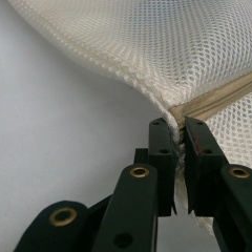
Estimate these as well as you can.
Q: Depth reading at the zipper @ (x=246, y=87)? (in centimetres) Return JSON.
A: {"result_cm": 15.2}
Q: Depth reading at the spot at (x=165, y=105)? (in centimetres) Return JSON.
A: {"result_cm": 10.4}
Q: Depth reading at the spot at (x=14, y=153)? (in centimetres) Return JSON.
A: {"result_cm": 14.3}
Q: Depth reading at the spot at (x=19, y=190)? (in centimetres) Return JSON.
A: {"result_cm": 13.0}
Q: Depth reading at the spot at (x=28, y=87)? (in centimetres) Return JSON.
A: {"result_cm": 17.8}
